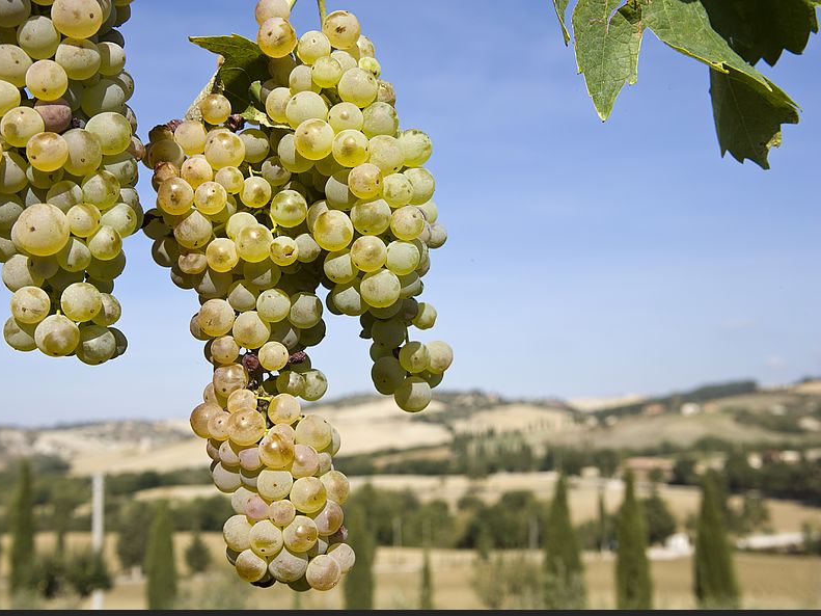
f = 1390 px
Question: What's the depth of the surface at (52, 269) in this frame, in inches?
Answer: about 16.5 in

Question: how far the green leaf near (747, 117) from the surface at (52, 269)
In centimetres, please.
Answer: about 22.1 cm

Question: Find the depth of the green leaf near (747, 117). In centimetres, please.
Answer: about 43.9 cm

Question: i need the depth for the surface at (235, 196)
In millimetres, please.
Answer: about 426 mm

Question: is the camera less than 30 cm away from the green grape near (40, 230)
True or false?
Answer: false

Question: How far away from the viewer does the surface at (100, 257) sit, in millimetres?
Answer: about 419 mm

